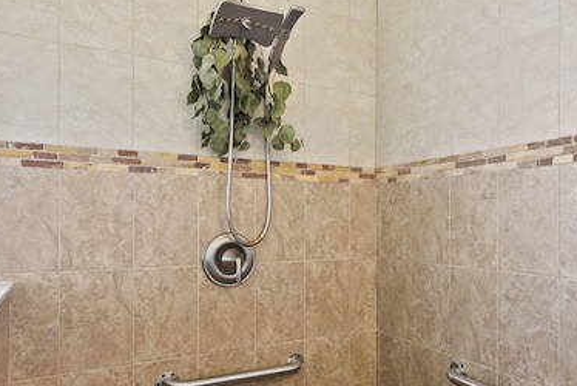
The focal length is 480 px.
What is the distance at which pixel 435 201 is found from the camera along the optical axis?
1.45 metres

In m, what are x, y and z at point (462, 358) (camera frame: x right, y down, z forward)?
(0.51, 0.48, 1.32)

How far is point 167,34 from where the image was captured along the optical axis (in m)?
1.50

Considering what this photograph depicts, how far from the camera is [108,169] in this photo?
4.61ft

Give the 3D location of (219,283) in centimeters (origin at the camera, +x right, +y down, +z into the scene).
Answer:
(-21, 28, 150)

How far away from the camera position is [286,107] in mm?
1611

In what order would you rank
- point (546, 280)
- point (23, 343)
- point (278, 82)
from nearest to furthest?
point (546, 280)
point (23, 343)
point (278, 82)

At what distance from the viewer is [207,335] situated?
1.48 meters

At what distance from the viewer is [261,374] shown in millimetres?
1491

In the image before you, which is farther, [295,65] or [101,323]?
[295,65]

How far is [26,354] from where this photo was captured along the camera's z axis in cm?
129

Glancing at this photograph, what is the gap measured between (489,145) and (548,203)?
245 millimetres

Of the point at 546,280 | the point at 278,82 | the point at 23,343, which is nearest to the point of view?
the point at 546,280

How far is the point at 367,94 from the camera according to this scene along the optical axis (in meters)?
1.77

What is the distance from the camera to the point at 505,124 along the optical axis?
122cm

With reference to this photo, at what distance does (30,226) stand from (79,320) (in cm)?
28

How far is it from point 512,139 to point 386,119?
23.0 inches

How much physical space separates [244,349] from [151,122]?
0.76 metres

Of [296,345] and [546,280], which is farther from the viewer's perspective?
[296,345]

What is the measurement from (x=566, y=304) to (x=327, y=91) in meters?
1.04

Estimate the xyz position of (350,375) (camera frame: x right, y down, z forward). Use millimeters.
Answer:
(228, 664, 1678)

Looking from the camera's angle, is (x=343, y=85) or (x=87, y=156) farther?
(x=343, y=85)

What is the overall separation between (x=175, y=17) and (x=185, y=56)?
114 mm
